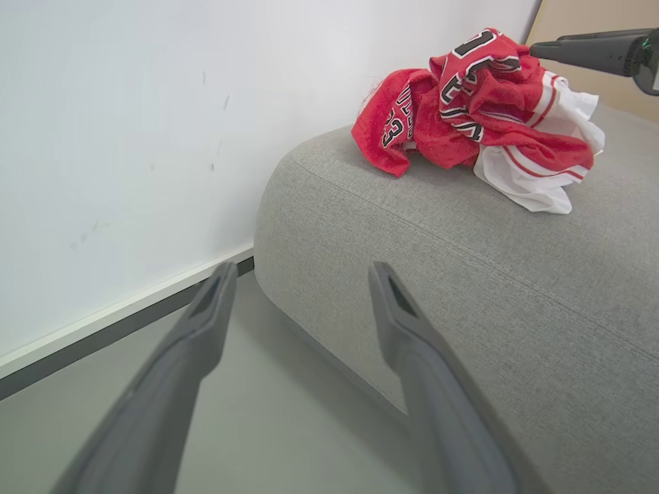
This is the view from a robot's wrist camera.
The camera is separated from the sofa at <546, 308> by 29.3 cm.
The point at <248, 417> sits 46.6 cm from the camera.
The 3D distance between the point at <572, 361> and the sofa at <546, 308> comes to 4.7 cm.
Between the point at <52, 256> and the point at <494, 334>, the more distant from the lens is the point at <52, 256>.
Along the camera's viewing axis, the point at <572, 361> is 28.0 cm out.
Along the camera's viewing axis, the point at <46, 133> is 32.9 cm out.
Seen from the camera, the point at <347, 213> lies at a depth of 38.2 cm.
